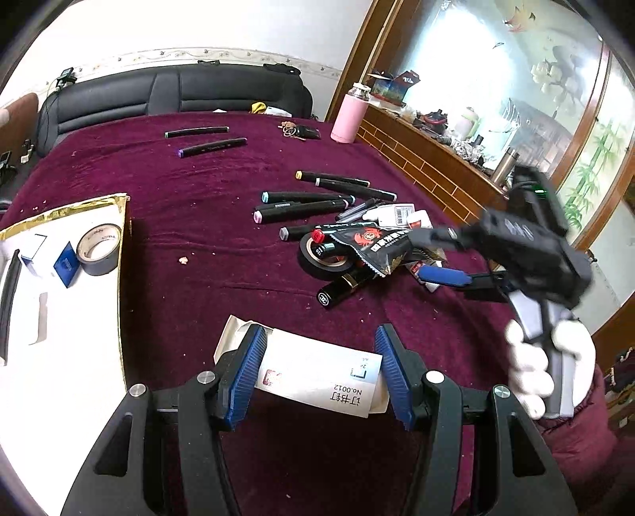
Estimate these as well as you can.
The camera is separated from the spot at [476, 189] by 823 millimetres.
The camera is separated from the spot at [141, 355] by 139 millimetres.
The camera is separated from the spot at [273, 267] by 243 millimetres.
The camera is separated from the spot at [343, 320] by 227 millimetres.
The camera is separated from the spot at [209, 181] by 307 millimetres.
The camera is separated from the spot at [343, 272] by 246 millimetres.
